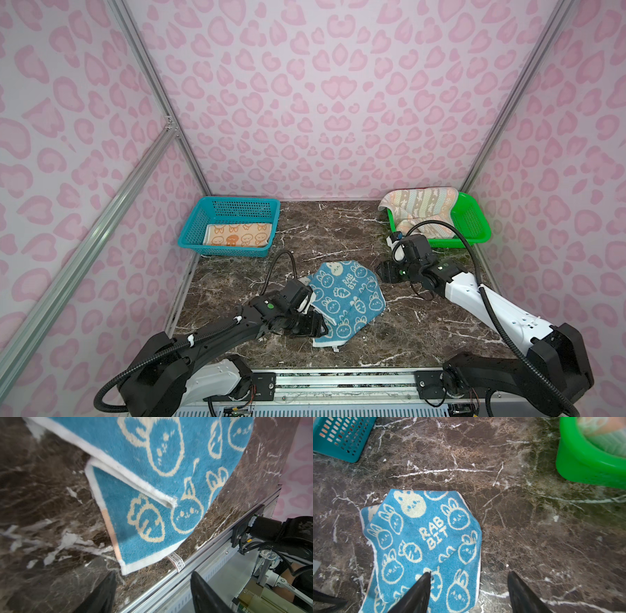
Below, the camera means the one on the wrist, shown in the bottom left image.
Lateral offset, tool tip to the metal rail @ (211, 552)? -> Right by 14.7 cm
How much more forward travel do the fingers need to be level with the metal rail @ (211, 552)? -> 13.6 cm
